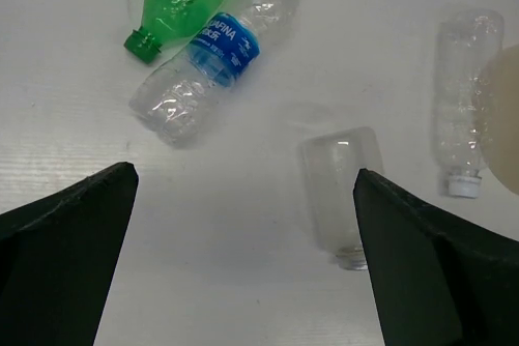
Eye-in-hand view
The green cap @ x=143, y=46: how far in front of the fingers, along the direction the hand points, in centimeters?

20.6

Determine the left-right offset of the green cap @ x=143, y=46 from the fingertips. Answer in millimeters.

100 left

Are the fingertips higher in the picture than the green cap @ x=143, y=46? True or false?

false

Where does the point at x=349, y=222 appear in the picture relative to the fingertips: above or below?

below

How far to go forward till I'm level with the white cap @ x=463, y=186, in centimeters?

14.1

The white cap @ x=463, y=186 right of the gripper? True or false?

true

